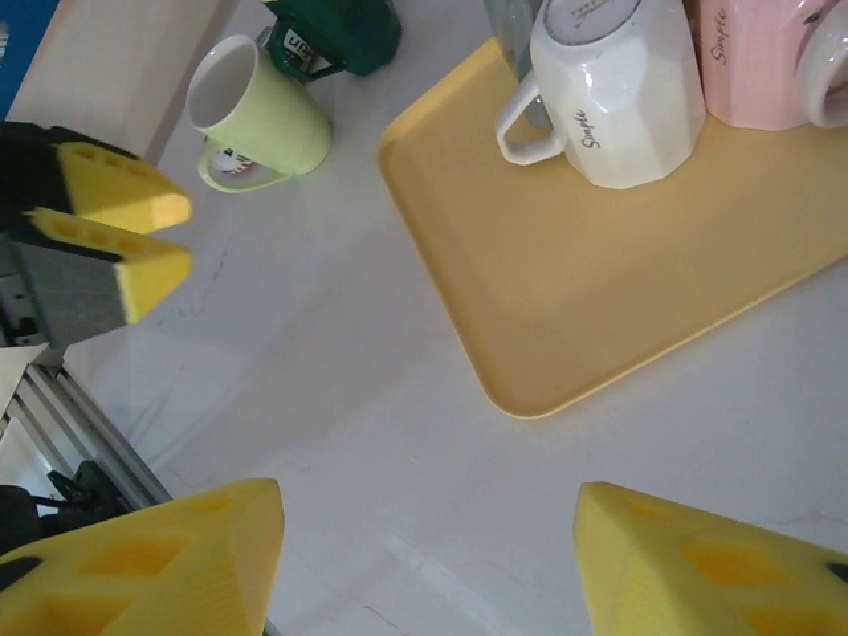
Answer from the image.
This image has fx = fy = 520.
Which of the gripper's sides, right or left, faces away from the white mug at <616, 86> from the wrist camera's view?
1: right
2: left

2

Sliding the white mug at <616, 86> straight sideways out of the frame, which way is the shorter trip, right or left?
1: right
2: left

1

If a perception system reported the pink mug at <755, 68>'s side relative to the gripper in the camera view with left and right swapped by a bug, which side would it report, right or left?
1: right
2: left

2

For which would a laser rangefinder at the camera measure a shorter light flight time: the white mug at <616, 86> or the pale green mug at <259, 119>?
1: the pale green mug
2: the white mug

2

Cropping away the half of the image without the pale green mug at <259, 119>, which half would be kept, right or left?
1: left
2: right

1

